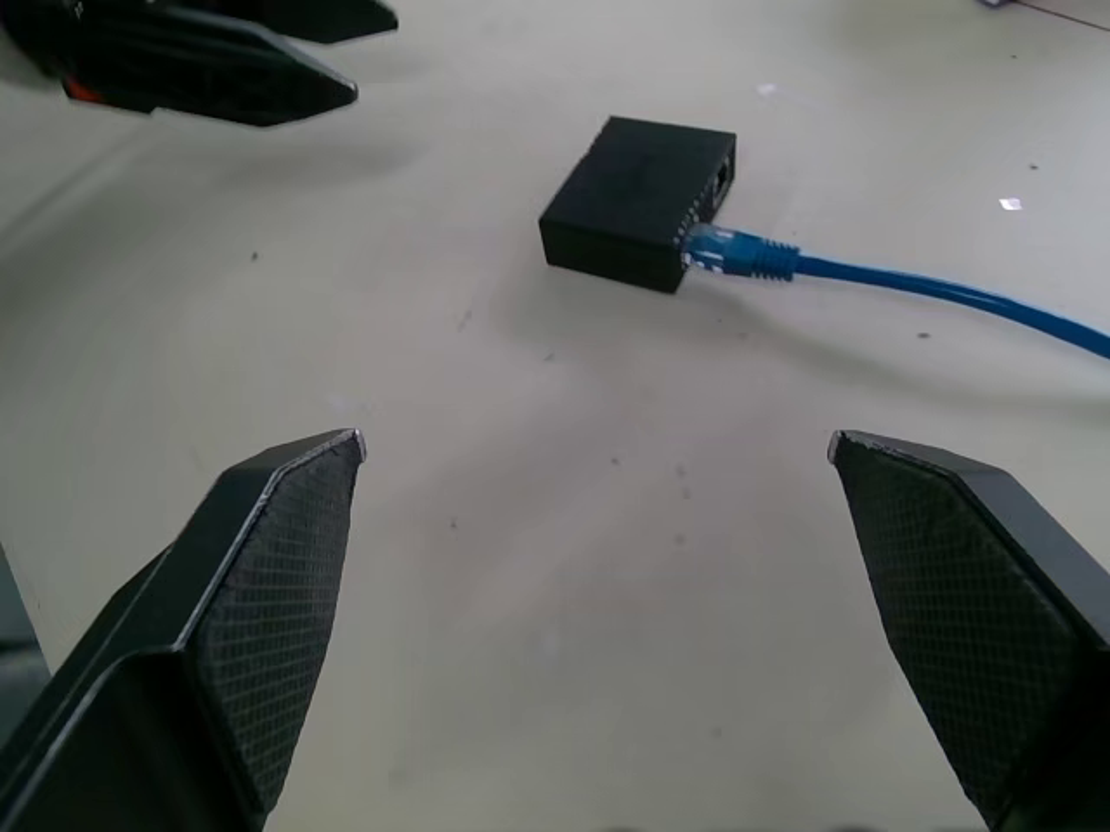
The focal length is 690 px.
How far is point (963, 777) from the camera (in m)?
0.071
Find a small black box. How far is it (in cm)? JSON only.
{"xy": [649, 181], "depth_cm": 21.4}
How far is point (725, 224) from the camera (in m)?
0.225
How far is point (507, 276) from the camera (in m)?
0.227
